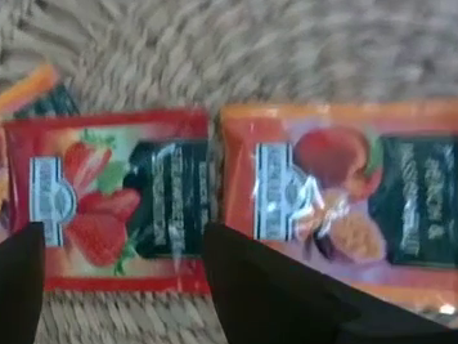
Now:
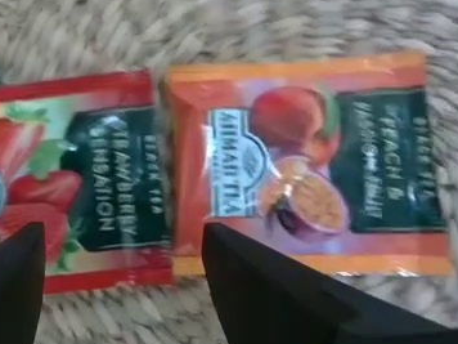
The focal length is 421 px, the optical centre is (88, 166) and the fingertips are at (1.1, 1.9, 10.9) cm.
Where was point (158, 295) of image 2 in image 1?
[201, 302]
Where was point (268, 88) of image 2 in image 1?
[314, 127]
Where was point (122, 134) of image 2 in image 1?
[179, 161]
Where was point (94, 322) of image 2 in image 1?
[144, 321]
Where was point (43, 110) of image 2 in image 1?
[112, 137]
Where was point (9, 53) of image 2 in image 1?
[87, 85]
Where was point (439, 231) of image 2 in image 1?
out of view
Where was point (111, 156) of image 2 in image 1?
[168, 179]
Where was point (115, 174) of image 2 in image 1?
[170, 194]
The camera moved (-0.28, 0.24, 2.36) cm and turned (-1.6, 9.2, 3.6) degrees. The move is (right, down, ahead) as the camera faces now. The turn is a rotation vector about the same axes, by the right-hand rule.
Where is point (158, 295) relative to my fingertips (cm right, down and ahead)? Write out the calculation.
Same point in image 1: (201, 302)
Lens distortion: small
Without the rotation = (201, 302) rotated by (1.6, -9.2, -3.6) degrees = (138, 280)
Shift in x = 138 − 158 = -20 px
Pixels from centre = 138 − 88 = 50 px
Depth = (focal length × move right − pixels from centre × move ahead) / shift = (421 × (-0.28) − 50 × 2.36) / (-20) = (-117.88 − 118) / (-20) = -235.88 / (-20) = 11.8 cm
Right of the camera = (x − centre x) × depth / focal length = (158 − 88) × 11.8 / 421 = 2.0 cm
Down from the camera = (y − centre y) × depth / focal length = (295 − 166) × 11.8 / 421 = 3.6 cm
Offset = (right, down, depth) − fingertips = (2.0, 3.6, 11.8) − (1.1, 1.9, 10.9) = (0.9, 1.7, 0.9) cm
Between the fingers? no
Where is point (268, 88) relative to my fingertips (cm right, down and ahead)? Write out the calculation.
Same point in image 1: (314, 127)
Lens distortion: small
Without the rotation = (314, 127) rotated by (1.6, -9.2, -3.6) degrees = (231, 107)
Shift in x = 231 − 268 = -37 px
Pixels from centre = 231 − 88 = 143 px
Depth = (focal length × move right − pixels from centre × move ahead) / shift = (421 × (-0.28) − 143 × 2.36) / (-37) = (-117.88 − 337.48) / (-37) = -455.36 / (-37) = 12.3 cm
Right of the camera = (x − centre x) × depth / focal length = (268 − 88) × 12.3 / 421 = 5.3 cm
Down from the camera = (y − centre y) × depth / focal length = (88 − 166) × 12.3 / 421 = -2.3 cm
Offset = (right, down, depth) − fingertips = (5.3, -2.3, 12.3) − (1.1, 1.9, 10.9) = (4.2, -4.2, 1.4) cm
Between the fingers? no
